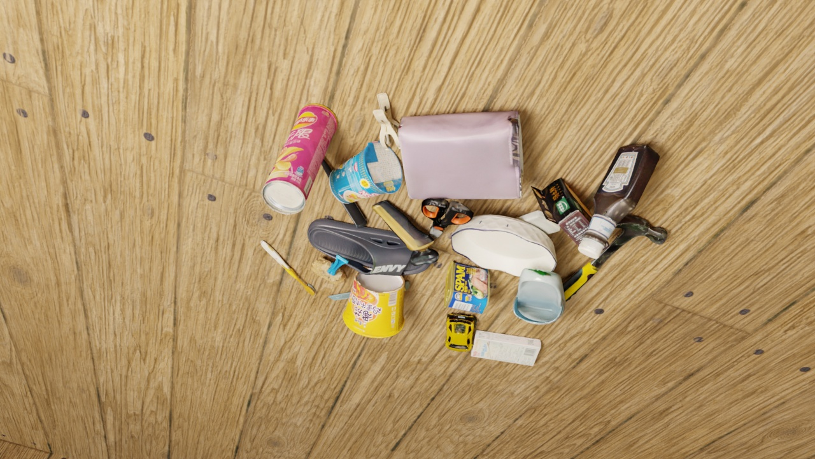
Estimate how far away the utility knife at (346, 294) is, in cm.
135.3
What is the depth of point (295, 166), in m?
0.927
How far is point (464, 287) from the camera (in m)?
1.197
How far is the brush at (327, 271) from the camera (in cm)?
120.2
